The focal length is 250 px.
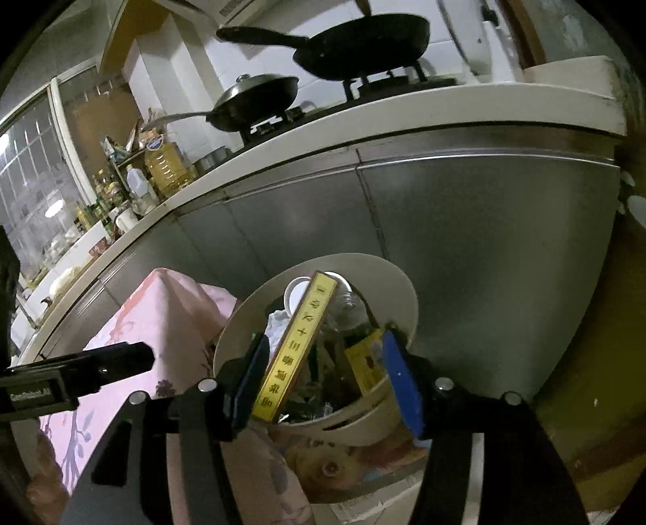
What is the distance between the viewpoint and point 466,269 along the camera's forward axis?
1.110ft

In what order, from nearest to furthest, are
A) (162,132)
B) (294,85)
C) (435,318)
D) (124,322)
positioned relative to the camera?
(124,322), (435,318), (294,85), (162,132)

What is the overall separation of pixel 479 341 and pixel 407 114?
0.429 meters

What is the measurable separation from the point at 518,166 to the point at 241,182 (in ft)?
1.651

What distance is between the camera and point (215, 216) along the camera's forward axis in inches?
24.76

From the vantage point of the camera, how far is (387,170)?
313 mm

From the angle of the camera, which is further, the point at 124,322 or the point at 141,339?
the point at 124,322

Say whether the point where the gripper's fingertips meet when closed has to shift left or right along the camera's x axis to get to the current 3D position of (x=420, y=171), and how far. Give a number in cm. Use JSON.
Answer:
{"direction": "right", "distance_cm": 12.4}

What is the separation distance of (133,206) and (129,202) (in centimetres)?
5.5

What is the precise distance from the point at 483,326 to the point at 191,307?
21.95 inches

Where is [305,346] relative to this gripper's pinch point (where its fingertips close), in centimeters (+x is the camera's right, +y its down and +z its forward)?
(-1.5, 1.6, 3.8)

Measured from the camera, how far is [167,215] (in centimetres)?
77.1

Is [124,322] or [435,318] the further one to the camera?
[435,318]

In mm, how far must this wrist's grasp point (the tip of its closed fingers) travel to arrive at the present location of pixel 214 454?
89

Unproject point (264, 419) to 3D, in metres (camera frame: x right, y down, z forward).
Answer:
(-0.041, 0.100, 0.143)

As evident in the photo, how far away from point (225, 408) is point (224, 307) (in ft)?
1.615

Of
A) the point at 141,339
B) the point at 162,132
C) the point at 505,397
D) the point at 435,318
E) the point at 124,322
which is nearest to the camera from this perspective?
the point at 505,397

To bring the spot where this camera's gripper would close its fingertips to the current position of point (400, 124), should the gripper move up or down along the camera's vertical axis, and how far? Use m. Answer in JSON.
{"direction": "up", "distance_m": 0.218}

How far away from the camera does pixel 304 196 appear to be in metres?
0.422

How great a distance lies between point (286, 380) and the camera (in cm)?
15.6

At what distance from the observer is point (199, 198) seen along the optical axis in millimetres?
620

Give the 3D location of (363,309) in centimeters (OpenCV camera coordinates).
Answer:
(3.4, 3.3, 21.6)

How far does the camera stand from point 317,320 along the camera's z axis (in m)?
0.177

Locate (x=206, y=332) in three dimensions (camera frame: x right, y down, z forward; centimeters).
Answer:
(-23.8, 12.3, 44.8)

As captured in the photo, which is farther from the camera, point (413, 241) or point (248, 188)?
point (248, 188)

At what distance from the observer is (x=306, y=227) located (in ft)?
1.548

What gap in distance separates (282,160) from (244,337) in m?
0.289
